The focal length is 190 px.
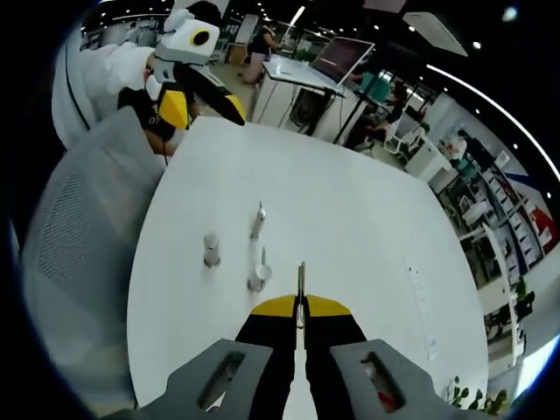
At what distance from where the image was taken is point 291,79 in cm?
49.4

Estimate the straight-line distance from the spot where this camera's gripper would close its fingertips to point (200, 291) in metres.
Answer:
0.168

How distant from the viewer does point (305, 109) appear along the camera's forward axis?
232.4 centimetres

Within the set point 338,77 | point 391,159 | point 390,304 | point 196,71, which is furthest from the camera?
point 391,159

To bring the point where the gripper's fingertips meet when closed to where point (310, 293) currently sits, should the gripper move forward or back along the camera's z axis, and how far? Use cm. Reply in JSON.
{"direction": "forward", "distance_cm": 15.3}

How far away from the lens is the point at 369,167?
0.633 metres

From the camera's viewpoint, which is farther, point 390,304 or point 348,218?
point 348,218

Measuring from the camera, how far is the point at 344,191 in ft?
1.558

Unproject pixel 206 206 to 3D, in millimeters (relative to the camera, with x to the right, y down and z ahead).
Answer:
(-151, -15, 306)

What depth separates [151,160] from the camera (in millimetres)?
278

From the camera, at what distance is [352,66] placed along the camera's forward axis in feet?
1.547

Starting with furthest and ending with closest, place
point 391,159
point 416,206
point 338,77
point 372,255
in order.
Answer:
point 391,159 > point 416,206 > point 338,77 > point 372,255

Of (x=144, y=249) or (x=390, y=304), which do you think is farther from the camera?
(x=390, y=304)

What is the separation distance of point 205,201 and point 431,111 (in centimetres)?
625.3

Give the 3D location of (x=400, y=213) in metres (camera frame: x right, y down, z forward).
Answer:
(0.353, -0.002, 0.527)

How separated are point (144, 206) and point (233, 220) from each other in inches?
7.03

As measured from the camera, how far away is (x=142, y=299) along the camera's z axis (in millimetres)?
176

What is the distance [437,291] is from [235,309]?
53.8 cm

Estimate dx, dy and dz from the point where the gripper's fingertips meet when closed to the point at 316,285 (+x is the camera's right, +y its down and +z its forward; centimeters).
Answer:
(3.8, 5.6, 16.5)

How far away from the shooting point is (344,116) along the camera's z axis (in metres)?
1.847

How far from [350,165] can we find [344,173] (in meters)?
0.069

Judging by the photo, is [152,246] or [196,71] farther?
[152,246]

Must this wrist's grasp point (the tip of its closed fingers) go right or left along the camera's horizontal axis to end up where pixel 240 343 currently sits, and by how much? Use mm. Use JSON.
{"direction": "left", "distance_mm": 24}

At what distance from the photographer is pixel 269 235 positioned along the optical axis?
1.046 ft

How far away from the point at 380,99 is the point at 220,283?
6.298ft

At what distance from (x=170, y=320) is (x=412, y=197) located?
33.18 inches

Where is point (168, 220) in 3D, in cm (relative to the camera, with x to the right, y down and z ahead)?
(-20.5, 0.9, 26.2)
